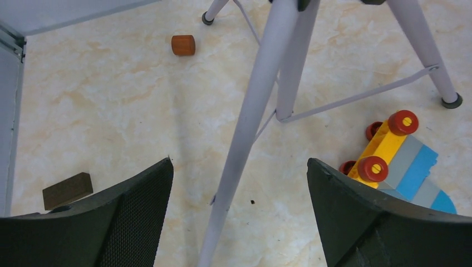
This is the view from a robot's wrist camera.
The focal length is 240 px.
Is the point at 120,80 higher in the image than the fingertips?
Yes.
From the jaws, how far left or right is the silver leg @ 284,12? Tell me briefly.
Looks like 1.9 centimeters right.
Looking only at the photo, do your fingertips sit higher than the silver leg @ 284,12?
No.
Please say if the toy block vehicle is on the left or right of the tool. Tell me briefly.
Hmm, right.
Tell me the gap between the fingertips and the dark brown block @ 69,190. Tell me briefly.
29.0 centimeters, roughly.
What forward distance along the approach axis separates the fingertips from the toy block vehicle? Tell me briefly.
About 5.7 centimeters.
